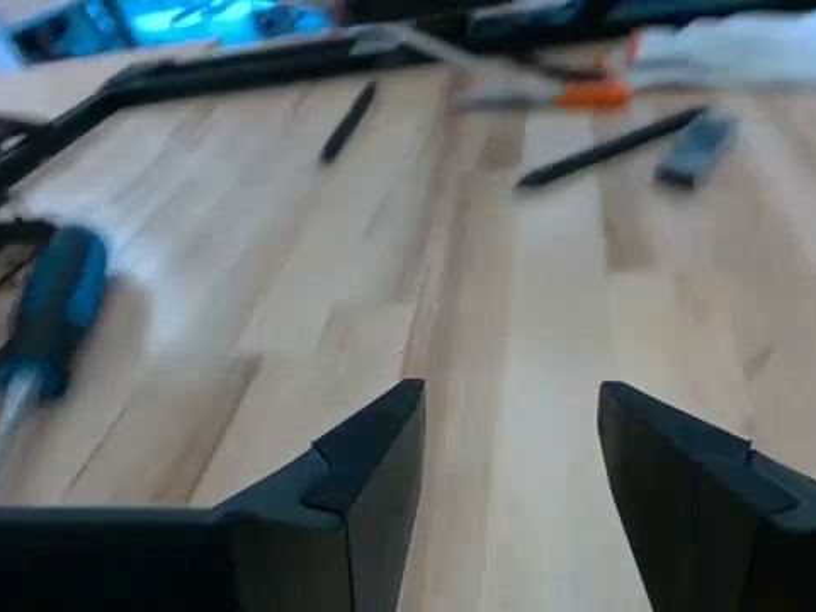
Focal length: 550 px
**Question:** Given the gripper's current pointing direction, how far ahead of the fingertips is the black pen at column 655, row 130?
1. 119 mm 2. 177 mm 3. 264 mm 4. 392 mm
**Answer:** 3

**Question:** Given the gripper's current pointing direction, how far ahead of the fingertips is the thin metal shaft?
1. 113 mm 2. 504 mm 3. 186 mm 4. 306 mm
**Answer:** 1

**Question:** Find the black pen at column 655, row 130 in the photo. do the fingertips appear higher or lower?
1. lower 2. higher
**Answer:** 1

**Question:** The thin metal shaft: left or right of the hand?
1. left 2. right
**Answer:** 1

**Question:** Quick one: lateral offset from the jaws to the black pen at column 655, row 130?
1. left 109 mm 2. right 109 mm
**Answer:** 2

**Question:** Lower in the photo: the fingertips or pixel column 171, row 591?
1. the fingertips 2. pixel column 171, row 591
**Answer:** 2

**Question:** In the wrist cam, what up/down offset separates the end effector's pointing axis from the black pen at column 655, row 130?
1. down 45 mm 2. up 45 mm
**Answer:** 2

